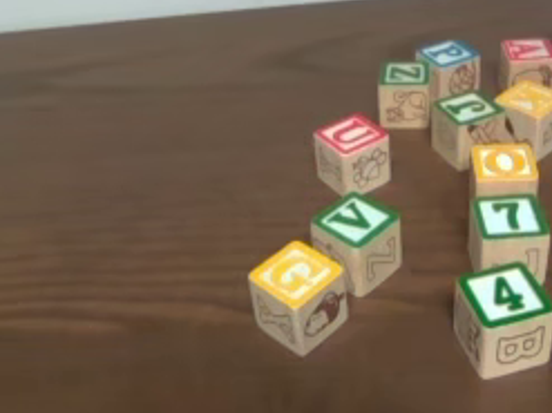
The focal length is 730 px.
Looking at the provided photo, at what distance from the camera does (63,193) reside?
0.43 meters

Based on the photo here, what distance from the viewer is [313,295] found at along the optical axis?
11.67 inches

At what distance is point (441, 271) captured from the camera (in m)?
0.34

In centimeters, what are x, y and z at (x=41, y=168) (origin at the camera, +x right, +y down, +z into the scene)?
(-14.3, -2.4, 45.1)

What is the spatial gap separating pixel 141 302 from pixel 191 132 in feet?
0.48

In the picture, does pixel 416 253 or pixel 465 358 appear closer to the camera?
pixel 465 358

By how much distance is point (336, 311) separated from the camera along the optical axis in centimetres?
31.3

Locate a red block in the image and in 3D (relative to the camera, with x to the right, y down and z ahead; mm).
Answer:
[347,143], at (38, -33, 377)

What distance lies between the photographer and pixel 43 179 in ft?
1.45

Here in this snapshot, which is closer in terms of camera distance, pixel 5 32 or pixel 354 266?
pixel 354 266

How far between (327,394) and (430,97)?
0.716 feet

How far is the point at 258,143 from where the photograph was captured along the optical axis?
17.40 inches

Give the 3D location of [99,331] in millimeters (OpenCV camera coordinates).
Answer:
(-79, 56, 337)

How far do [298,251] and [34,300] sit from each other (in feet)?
0.44

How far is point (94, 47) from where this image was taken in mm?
580

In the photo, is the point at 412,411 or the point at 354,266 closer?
the point at 412,411

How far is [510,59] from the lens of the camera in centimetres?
42.7

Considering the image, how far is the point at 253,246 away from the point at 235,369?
0.08 metres
